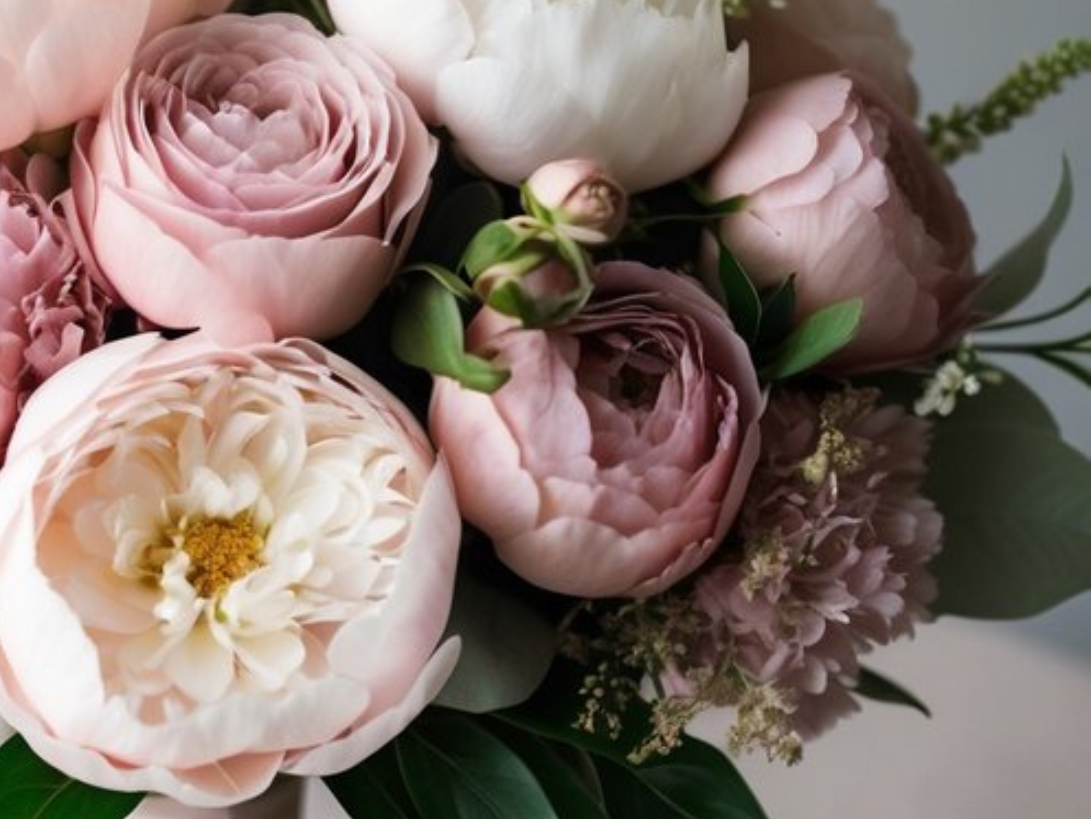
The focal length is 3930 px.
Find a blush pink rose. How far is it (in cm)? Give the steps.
Position in the image: (251, 178)
Edges: (75, 203), (435, 154)
Size in the image = √((435 − 75)² + (203 − 154)²) = 363 px
Physical size ≈ 6.4 cm
Depth = focal length × physical size / size in the image = 3930 × 6.4 / 363 = 69.3 cm
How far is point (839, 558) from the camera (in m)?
0.715
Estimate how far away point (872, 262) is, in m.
0.716
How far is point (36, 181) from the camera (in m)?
0.727
